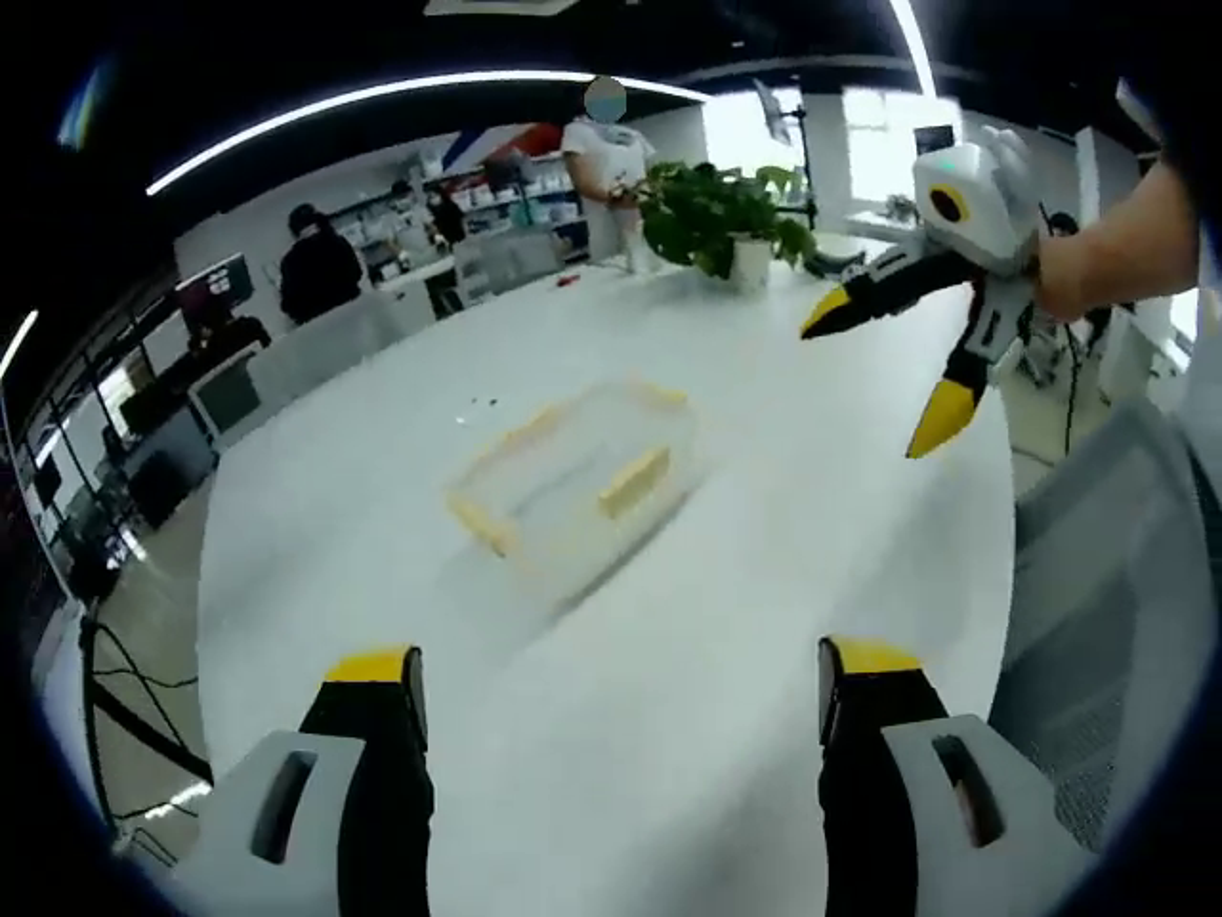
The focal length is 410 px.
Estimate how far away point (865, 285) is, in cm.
22.6
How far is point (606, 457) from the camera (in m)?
0.375
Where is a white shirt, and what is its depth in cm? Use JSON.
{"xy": [617, 151], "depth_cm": 132.2}
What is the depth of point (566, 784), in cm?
15.9
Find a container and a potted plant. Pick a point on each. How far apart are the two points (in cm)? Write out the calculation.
Container: at (579, 486), depth ~ 34.8 cm
Potted plant: at (715, 220), depth ~ 64.4 cm
Gap in the image plane ~ 51.0 cm
Depth gap = 64.4 - 34.8 = 29.6 cm
Distance = sqrt(gap in the image plane**2 + depth gap**2) = sqrt(51.0**2 + 29.6**2) = 59.0 cm
